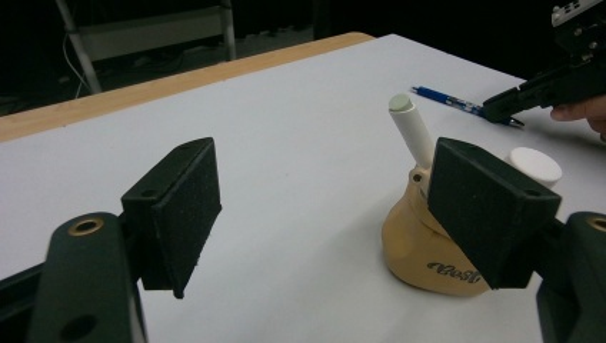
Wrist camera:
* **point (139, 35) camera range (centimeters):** 155.0
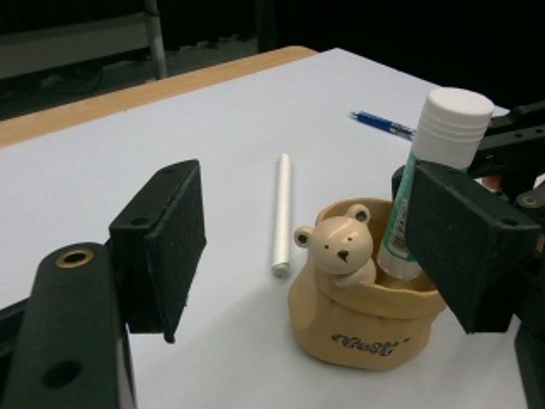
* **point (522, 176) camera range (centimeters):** 20.3
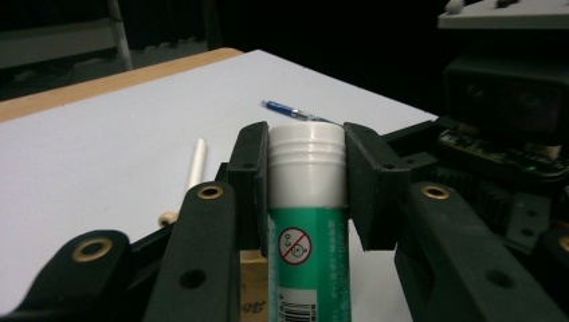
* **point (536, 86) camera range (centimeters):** 11.0
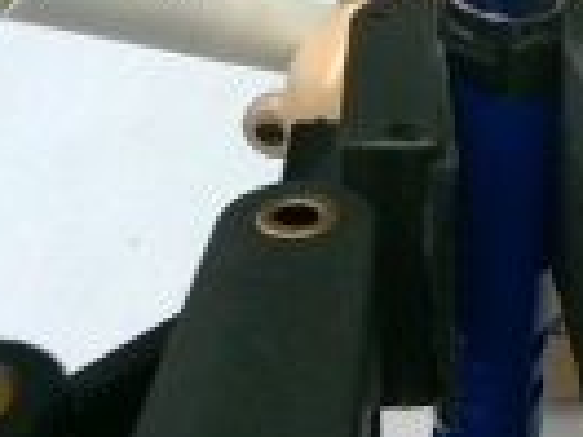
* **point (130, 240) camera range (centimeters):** 29.6
